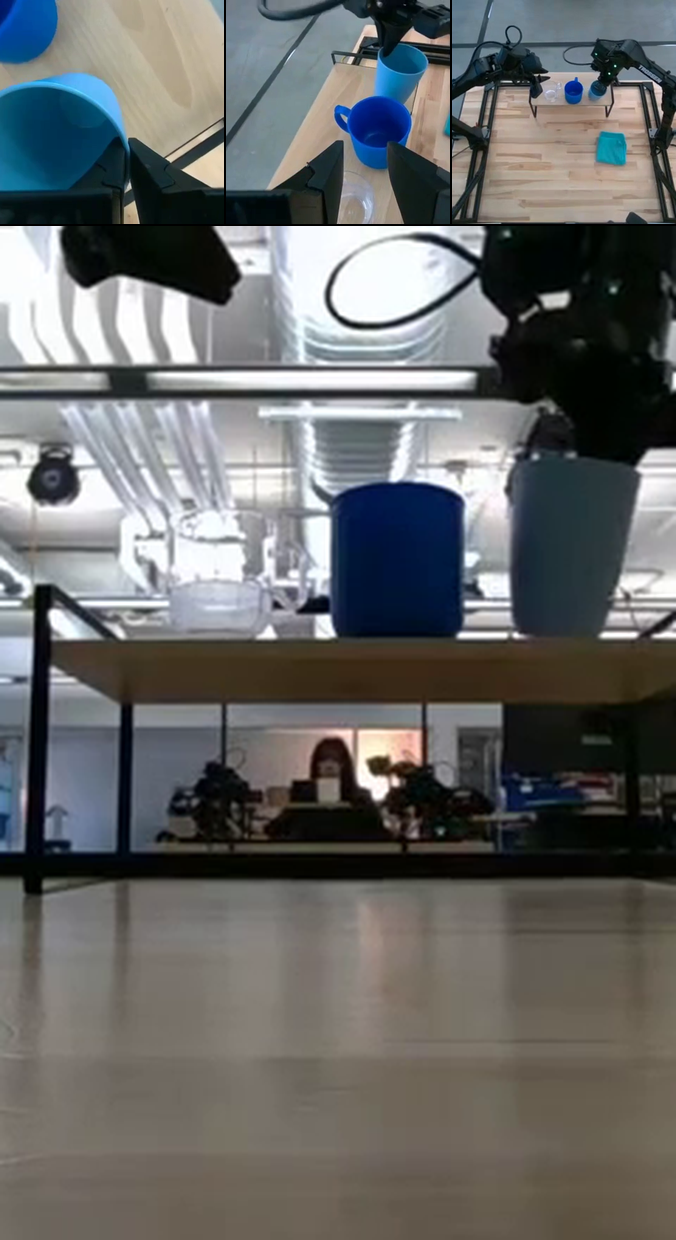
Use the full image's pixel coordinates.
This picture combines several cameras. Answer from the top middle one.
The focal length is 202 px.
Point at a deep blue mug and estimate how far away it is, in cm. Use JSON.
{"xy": [379, 130], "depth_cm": 34.1}
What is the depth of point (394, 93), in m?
0.329
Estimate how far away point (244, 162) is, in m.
1.488
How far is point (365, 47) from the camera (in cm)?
71.2
